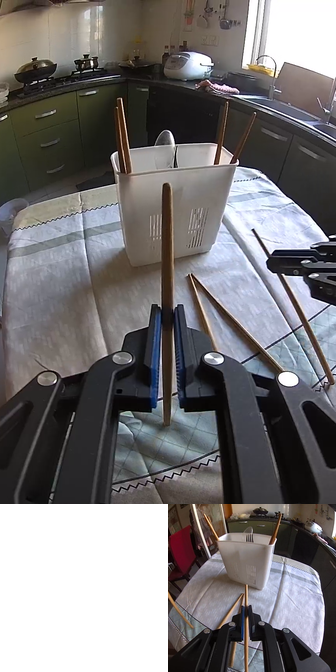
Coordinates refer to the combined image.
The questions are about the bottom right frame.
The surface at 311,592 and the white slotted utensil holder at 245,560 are 28 centimeters apart.
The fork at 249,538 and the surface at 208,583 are 23 centimeters apart.
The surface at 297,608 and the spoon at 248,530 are 27 centimeters apart.
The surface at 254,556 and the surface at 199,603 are 24 centimeters apart.
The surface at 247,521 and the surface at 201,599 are 157 centimeters apart.
